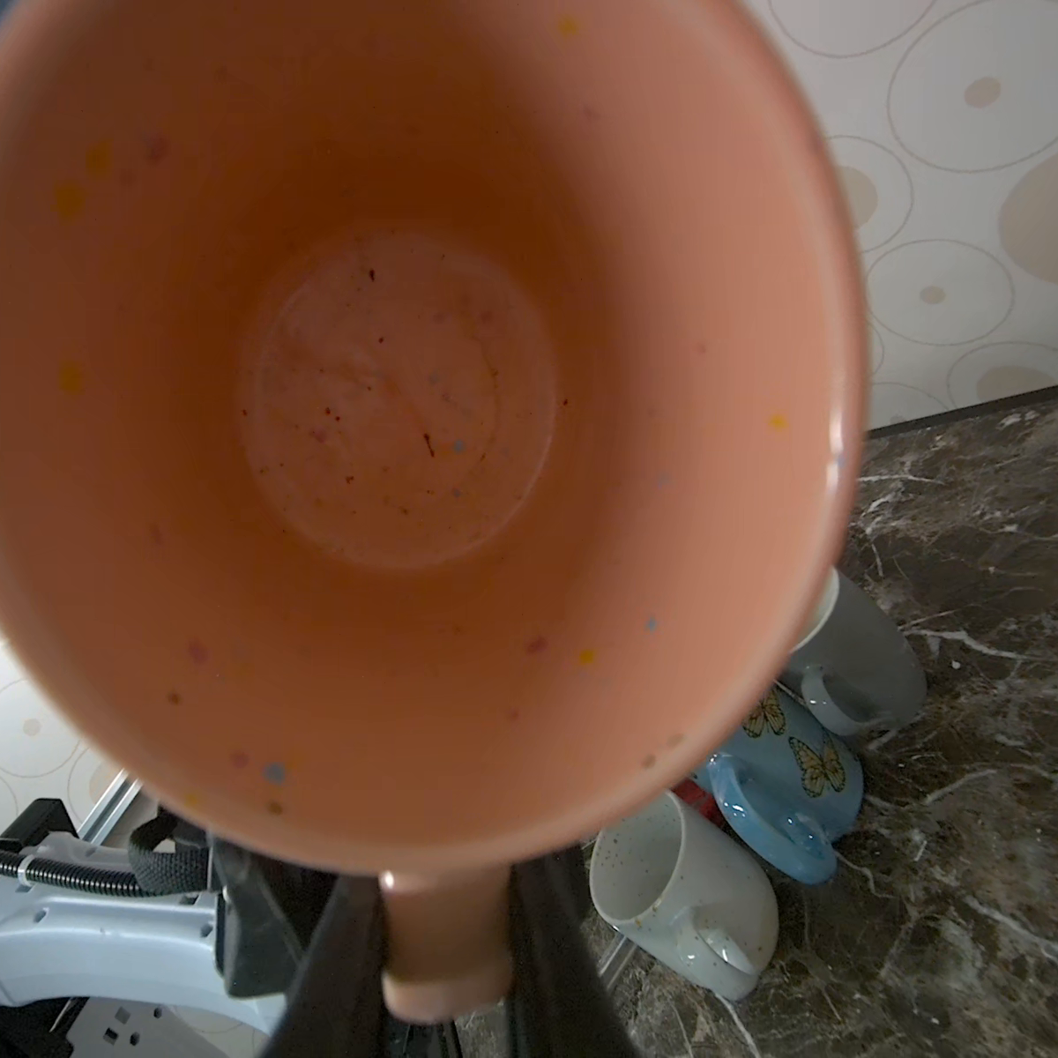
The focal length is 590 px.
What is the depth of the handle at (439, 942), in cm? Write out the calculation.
Real size ≈ 1.4 cm
Opposite edges: (389, 944), (507, 940)
Size in pixels = √((507 − 389)² + (944 − 940)²) = 118 px
Depth = focal length × real size ÷ size in pixels = 590 × 1.4 ÷ 118 = 7.0 cm
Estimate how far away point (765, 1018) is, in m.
0.36
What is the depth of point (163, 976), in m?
0.27
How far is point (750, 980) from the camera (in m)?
0.35
